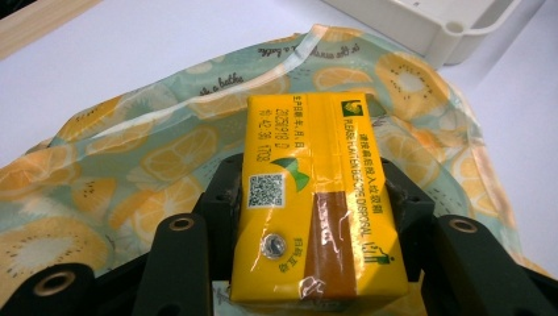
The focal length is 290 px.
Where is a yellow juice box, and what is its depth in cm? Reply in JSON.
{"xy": [319, 250], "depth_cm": 7.2}
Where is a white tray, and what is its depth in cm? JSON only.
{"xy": [440, 28], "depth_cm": 20.6}
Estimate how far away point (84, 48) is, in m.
0.258
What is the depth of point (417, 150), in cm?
13.0
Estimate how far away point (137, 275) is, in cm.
6.8
